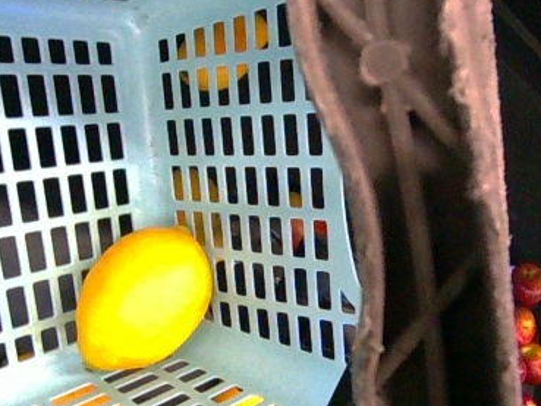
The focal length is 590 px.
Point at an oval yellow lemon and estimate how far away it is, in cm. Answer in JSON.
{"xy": [145, 296], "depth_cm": 31.0}
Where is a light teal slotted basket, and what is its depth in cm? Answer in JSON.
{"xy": [9, 169], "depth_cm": 29.0}
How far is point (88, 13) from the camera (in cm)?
30.5
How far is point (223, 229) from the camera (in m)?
0.325
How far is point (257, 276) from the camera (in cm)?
32.3
